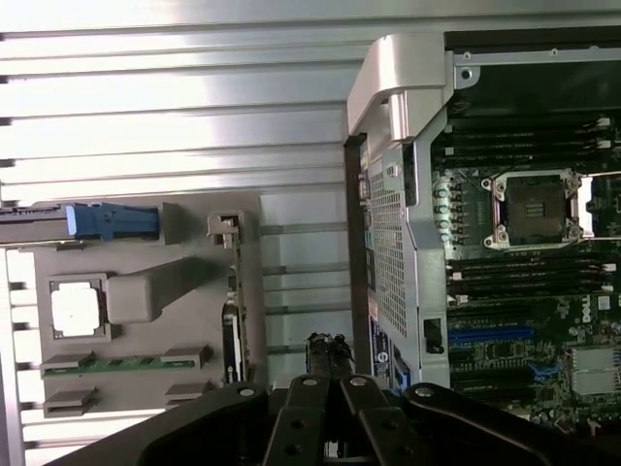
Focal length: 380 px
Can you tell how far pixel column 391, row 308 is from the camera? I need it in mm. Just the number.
277
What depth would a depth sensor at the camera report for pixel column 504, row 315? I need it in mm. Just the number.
366
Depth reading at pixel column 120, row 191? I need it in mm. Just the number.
372
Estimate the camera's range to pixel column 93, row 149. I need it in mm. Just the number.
370
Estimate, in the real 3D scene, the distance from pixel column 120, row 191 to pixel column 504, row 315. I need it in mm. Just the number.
391
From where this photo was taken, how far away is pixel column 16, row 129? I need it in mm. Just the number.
369
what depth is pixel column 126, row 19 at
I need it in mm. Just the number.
367
